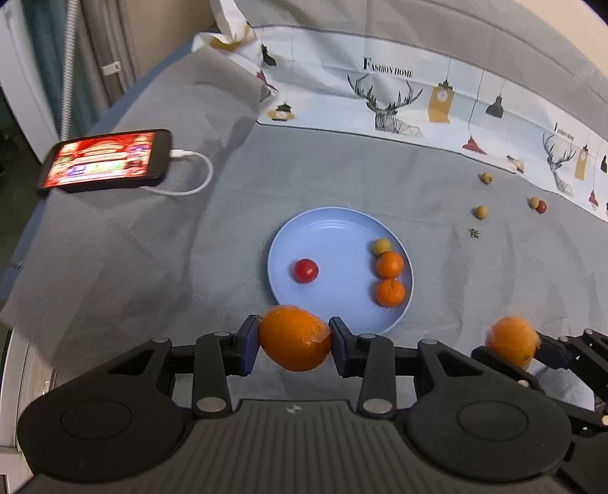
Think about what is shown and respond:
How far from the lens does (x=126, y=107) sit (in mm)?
297

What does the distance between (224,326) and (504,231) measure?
0.537 meters

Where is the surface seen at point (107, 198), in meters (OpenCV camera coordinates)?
(-0.179, -0.053, 0.221)

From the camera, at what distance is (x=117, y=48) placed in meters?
0.560

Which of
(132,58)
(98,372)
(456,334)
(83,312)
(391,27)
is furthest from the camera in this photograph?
(132,58)

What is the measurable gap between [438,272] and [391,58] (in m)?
0.482

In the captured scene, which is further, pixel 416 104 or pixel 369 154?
pixel 416 104

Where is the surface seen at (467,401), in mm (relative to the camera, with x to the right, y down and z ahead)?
(44, 37, 55)

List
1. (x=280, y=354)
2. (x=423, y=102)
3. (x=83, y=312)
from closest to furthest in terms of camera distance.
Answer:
1. (x=280, y=354)
2. (x=83, y=312)
3. (x=423, y=102)

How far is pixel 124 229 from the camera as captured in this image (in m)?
0.211

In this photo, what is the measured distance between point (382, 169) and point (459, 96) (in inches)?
13.49

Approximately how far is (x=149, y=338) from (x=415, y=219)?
1.403ft

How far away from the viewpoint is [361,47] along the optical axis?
48.8 centimetres

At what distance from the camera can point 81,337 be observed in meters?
0.166

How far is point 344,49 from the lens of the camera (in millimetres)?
495

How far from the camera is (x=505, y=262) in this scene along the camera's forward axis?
415 millimetres

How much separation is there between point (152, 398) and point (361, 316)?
12.60 inches

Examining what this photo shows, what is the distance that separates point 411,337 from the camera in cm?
34.2

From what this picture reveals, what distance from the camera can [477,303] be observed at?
1.218ft

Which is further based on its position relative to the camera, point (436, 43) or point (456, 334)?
point (436, 43)

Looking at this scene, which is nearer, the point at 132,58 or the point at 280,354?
the point at 280,354

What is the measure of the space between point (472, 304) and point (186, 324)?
403mm

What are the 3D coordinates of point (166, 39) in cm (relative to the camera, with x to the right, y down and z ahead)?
(-42.1, -69.7, 64.7)
